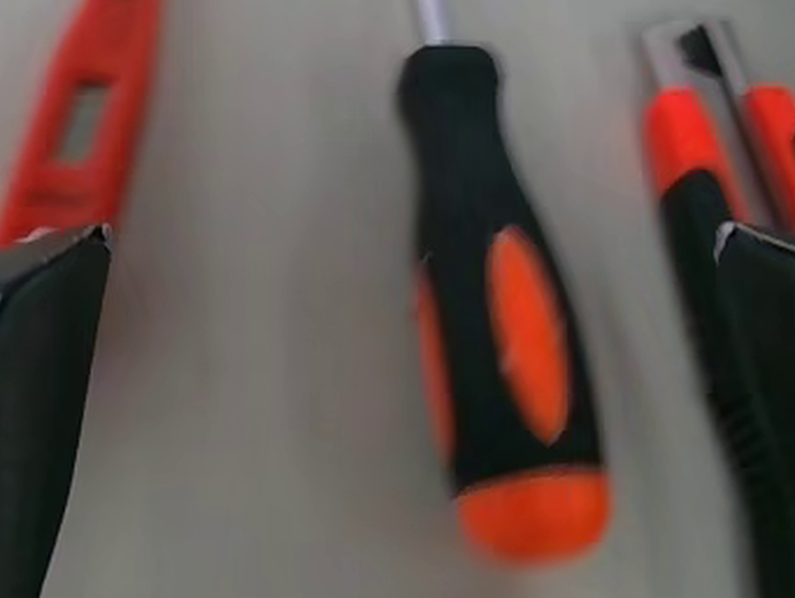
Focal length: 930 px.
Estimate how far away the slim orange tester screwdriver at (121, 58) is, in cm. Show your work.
Real span ≈ 1.8 cm
Edges: (61, 38), (154, 69)
Span in the image = √((154 - 61)² + (69 - 38)²) = 98 px
Distance = focal length · real span / span in the image = 930 · 1.8 / 98 = 17.1 cm
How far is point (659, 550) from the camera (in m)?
0.144
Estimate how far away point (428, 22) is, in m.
0.190
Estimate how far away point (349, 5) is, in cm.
19.0
